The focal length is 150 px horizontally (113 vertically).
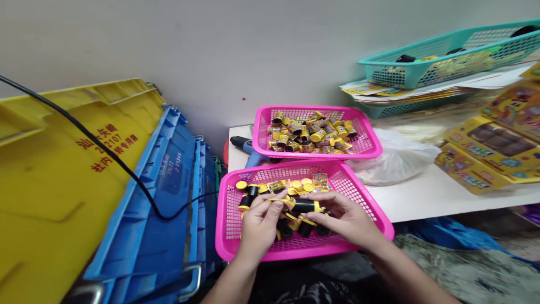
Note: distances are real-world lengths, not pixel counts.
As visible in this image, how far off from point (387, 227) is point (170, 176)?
1.787ft

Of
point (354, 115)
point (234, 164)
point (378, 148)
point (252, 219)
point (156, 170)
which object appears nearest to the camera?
point (252, 219)

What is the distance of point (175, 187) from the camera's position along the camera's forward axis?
41.8 centimetres

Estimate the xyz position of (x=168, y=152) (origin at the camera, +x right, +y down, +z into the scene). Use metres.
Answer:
(-0.320, 0.001, 0.445)

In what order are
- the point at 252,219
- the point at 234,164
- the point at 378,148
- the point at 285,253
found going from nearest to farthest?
the point at 252,219 < the point at 285,253 < the point at 378,148 < the point at 234,164

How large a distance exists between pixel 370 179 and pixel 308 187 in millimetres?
176

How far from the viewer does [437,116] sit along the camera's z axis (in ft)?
1.487

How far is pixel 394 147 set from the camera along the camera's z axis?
40.4cm

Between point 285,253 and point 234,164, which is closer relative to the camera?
point 285,253

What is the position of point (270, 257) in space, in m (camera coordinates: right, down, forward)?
(0.000, 0.273, 0.271)

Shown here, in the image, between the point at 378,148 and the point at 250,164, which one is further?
the point at 250,164

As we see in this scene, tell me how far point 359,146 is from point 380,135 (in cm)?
7.1

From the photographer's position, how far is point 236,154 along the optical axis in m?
0.622

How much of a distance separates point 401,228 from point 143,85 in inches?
39.81

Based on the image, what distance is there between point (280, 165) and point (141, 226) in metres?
0.340

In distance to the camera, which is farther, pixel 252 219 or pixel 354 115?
pixel 354 115

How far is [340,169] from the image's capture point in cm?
41.7

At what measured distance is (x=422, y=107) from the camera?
0.499 meters

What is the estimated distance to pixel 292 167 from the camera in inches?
17.26

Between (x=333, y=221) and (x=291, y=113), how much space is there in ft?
1.476

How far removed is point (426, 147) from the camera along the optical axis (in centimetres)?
38.1

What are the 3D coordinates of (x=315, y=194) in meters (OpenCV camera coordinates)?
(0.072, 0.090, 0.229)

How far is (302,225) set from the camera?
339 mm
